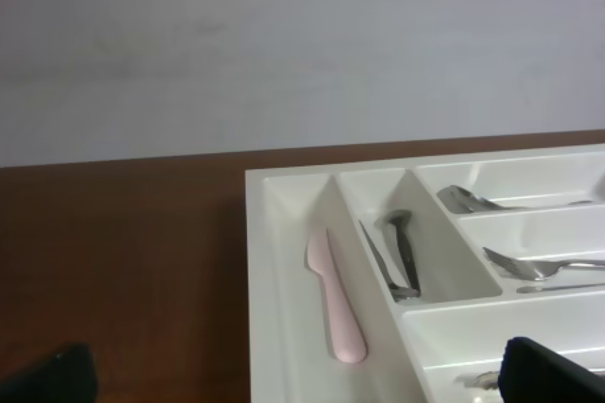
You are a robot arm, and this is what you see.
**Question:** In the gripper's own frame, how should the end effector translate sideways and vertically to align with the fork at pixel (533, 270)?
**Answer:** 203 mm right and 139 mm down

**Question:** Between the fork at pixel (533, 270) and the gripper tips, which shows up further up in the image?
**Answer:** The fork at pixel (533, 270)

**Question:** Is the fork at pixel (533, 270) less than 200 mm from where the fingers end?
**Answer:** No

